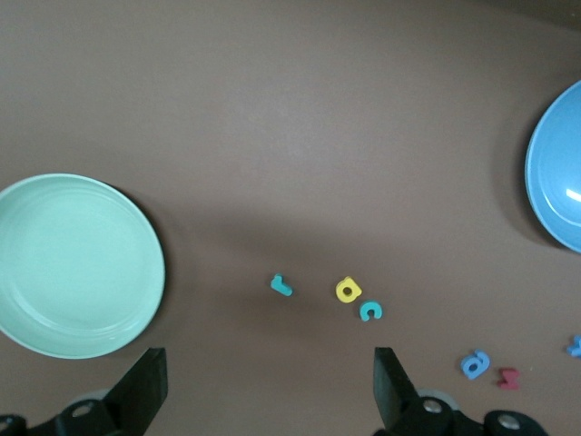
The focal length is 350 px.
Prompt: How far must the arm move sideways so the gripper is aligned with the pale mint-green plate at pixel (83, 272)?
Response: It comes to 221 mm left.

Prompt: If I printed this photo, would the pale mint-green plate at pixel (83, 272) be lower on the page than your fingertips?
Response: No.

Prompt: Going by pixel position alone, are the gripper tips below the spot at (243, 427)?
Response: No.

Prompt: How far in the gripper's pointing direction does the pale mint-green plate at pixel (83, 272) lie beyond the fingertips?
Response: Roughly 220 mm.

